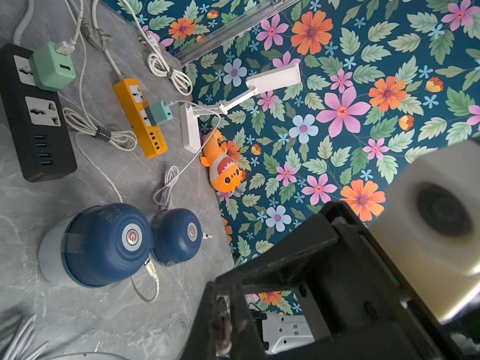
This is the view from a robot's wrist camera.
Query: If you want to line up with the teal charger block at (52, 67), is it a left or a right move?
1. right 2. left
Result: 2. left
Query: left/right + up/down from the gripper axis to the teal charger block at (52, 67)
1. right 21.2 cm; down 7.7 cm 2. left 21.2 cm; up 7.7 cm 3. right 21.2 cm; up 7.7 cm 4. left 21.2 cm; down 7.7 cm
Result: 2. left 21.2 cm; up 7.7 cm
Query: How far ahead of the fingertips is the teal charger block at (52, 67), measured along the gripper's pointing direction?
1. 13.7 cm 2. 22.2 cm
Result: 2. 22.2 cm
